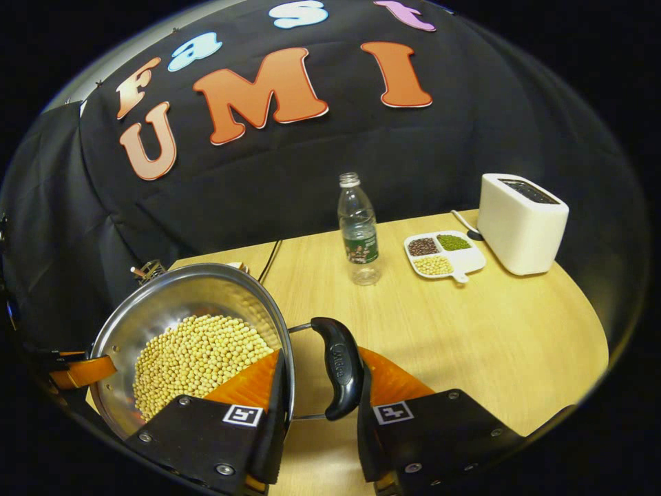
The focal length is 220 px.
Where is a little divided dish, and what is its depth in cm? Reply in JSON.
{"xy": [449, 255], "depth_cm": 39.3}
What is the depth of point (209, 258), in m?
0.684
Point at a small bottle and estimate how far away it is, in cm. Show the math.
Position in the image: (354, 205)
Edge pixels: (341, 231), (375, 225)
Span in pixels = √((375 - 341)² + (231 - 225)²) = 35 px
Real span ≈ 5.8 cm
Distance = focal length × real span / span in pixels = 220 × 5.8 / 35 = 36.5 cm
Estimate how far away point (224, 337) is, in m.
0.204
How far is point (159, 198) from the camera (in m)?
0.674
